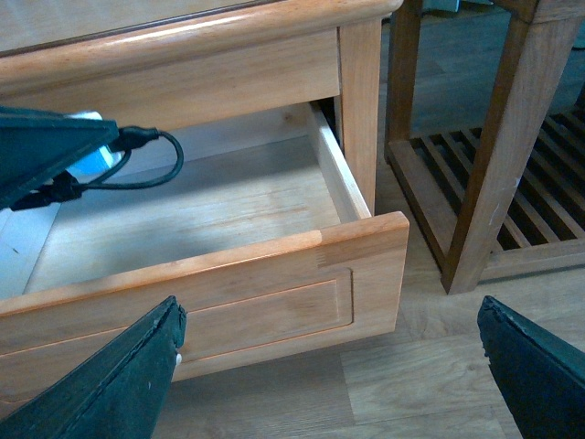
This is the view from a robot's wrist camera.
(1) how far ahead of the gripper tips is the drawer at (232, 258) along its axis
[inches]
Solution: Approx. 4.3 inches.
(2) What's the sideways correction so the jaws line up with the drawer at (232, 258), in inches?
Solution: Something like 1.8 inches left.
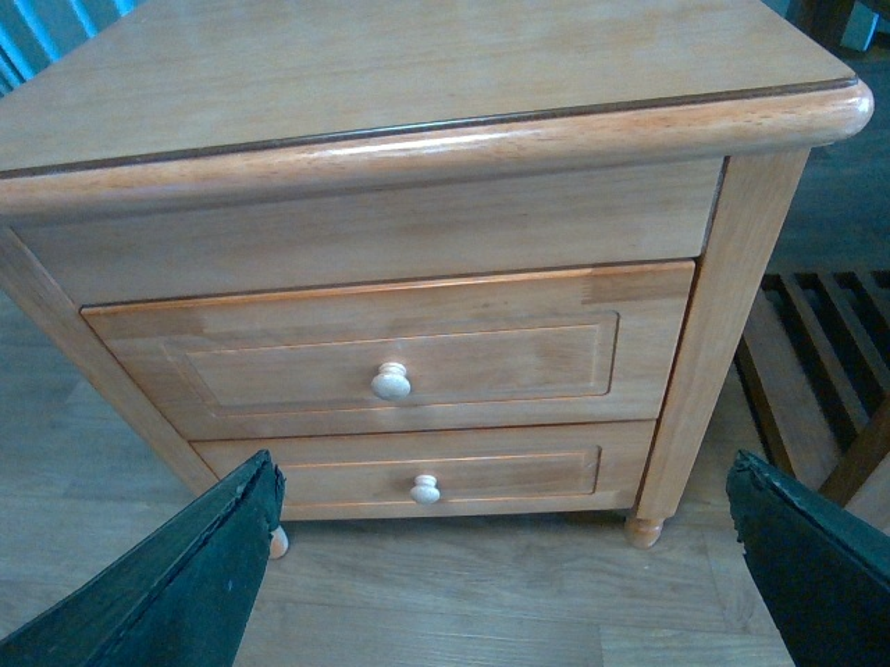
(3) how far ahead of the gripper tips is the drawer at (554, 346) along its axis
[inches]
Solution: Approx. 9.0 inches.
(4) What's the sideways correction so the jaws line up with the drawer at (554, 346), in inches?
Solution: Something like 2.4 inches right.
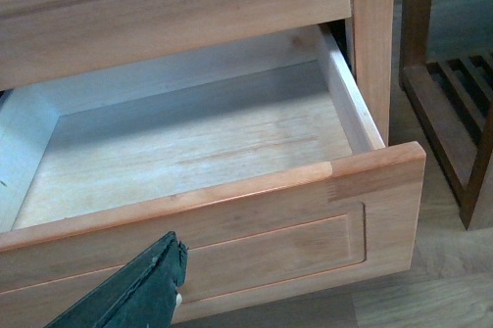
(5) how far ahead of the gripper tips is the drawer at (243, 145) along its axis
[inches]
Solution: Approx. 11.3 inches.
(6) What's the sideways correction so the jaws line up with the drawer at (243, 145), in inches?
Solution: Something like 2.8 inches left.
